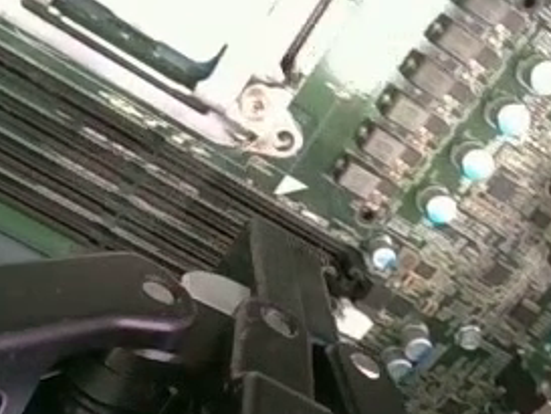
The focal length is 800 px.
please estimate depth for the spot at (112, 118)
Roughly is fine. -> 0.21 meters
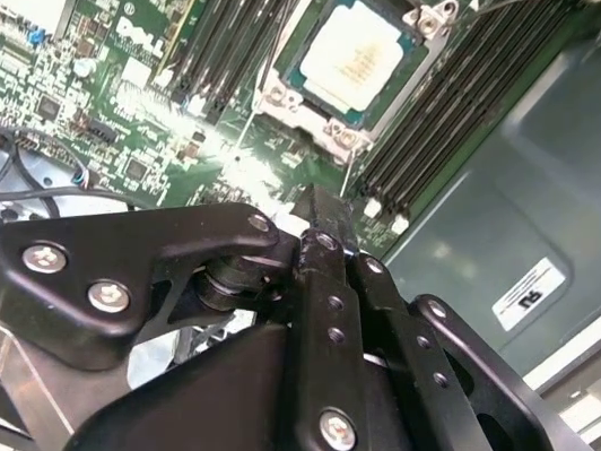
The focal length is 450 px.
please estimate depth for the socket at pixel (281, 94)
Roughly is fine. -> 0.25 meters
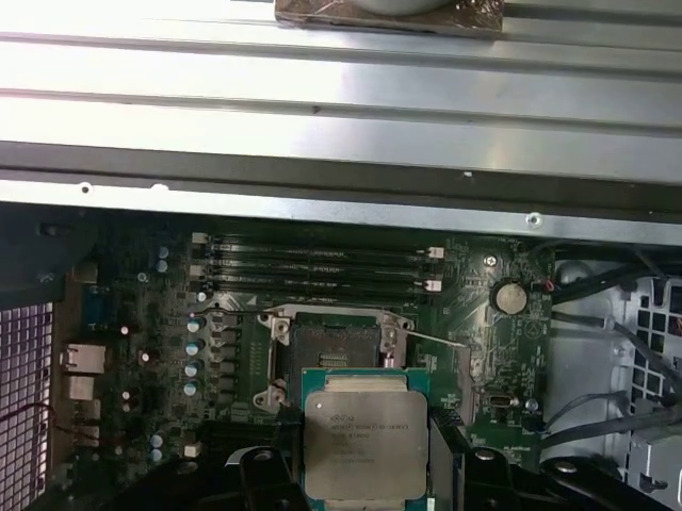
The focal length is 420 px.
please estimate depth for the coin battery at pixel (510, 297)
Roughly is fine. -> 0.28 meters
